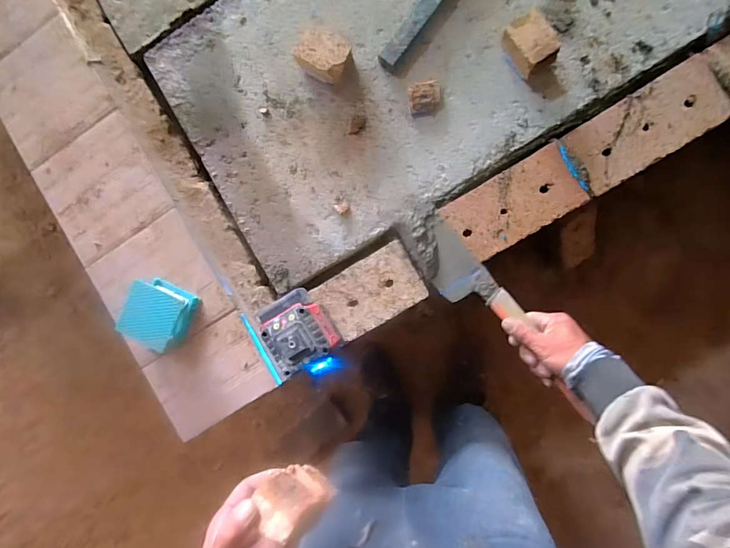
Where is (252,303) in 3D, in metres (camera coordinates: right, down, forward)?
(-0.195, 0.050, 0.680)

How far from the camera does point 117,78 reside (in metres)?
0.712

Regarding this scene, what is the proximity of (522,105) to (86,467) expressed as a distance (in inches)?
71.60

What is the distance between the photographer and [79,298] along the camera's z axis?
57.11 inches

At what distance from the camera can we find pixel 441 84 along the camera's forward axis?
636mm

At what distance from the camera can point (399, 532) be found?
537 mm

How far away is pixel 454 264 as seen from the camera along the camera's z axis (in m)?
0.624

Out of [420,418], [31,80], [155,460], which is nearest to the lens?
[31,80]

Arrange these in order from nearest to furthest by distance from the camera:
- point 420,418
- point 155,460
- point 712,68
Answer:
1. point 712,68
2. point 420,418
3. point 155,460

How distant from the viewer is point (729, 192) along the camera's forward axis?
4.027ft

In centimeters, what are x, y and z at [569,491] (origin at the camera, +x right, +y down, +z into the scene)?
(61.5, 65.5, 118.6)

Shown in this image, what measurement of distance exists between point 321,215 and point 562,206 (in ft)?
1.257

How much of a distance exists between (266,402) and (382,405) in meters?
0.395

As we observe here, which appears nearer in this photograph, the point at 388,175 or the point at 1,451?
the point at 388,175

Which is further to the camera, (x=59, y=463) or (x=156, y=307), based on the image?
(x=59, y=463)

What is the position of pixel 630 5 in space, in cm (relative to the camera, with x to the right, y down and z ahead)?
(41.2, -41.6, 61.0)

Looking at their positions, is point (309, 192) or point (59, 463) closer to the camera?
point (309, 192)

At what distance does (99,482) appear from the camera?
1.442m

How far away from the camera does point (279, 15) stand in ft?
2.230

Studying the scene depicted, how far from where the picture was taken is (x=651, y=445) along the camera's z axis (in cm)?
38.4

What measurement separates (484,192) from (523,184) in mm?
60

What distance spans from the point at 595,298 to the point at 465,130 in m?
0.847

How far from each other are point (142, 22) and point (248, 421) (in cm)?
115.2
